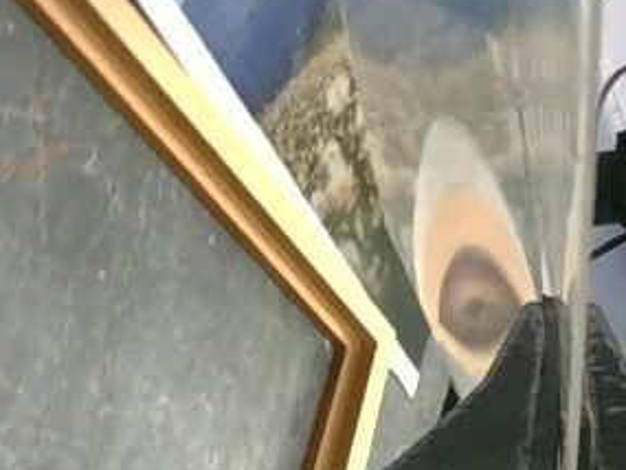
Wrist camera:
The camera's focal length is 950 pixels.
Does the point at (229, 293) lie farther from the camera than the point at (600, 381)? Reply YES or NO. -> YES
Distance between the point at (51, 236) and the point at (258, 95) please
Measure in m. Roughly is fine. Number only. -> 0.12
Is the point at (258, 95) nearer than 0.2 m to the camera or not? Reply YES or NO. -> NO
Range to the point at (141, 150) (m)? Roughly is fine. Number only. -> 0.39
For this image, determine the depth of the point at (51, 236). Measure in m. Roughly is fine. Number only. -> 0.35
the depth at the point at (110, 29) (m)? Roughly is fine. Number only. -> 0.36
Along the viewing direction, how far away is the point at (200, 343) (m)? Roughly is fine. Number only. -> 0.41
